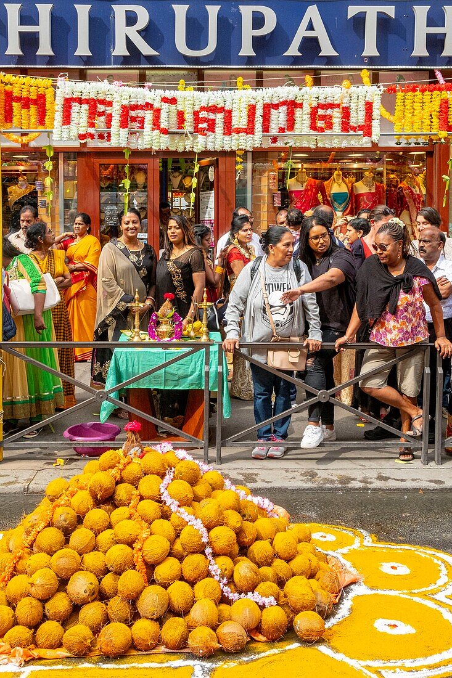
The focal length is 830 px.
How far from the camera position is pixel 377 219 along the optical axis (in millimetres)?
7879

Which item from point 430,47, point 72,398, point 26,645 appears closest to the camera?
point 26,645

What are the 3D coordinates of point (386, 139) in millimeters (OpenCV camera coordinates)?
(2495, -3104, 12914)

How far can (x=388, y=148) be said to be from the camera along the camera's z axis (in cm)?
1294

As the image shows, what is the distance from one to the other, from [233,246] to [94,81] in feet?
17.6

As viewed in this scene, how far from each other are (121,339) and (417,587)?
4081 millimetres

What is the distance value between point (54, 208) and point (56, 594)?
32.5ft

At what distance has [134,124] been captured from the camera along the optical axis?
9.80 metres

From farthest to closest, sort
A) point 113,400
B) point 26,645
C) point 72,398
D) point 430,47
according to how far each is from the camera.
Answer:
point 430,47
point 72,398
point 113,400
point 26,645

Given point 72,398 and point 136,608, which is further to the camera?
point 72,398

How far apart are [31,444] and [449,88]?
6.58 meters

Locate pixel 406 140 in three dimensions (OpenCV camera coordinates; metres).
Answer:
(2.71, -2.99, 12.47)

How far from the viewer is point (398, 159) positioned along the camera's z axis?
13.1m

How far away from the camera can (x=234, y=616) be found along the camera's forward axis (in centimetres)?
378

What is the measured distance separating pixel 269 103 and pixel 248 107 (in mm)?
274

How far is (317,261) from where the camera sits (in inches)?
292

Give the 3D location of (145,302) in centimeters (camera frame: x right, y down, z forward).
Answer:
(-79, -36, 820)

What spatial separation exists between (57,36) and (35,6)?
0.51m

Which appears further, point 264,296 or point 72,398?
point 72,398

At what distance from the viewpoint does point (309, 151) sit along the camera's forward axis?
13.0 meters

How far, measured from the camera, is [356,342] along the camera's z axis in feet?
23.2

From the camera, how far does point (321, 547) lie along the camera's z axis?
495 centimetres
